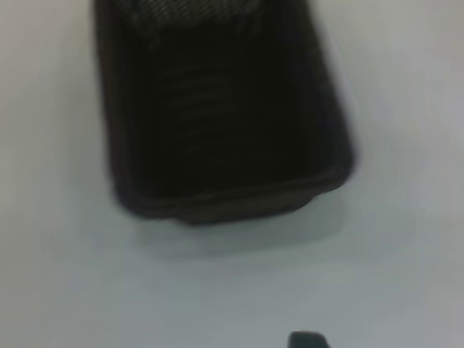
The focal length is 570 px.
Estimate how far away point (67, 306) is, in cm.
51.7
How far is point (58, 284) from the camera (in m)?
0.526
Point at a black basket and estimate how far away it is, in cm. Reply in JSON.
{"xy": [219, 113], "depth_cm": 58.8}
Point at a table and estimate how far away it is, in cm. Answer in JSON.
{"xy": [191, 310], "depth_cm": 50.5}
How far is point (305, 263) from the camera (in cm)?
51.4
